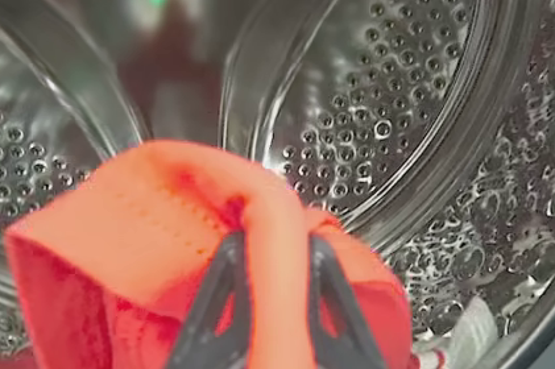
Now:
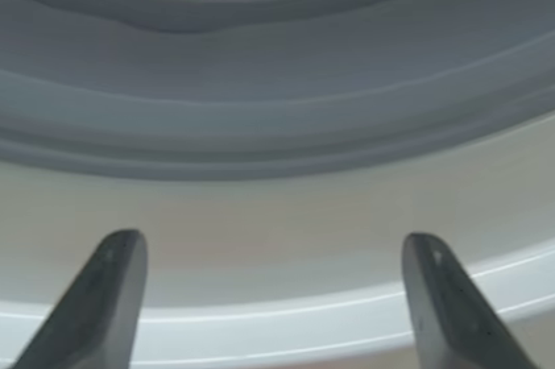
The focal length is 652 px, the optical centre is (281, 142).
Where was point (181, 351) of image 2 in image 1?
out of view
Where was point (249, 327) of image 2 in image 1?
out of view
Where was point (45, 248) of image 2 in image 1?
out of view
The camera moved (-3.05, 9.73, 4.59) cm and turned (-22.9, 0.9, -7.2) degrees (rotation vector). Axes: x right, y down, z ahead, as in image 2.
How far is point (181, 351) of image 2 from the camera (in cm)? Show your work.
Same point in image 1: out of view, so can't triangulate
Depth: about 20.2 cm
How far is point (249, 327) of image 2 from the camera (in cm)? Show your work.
Same point in image 1: out of view, so can't triangulate
Depth: about 20.5 cm
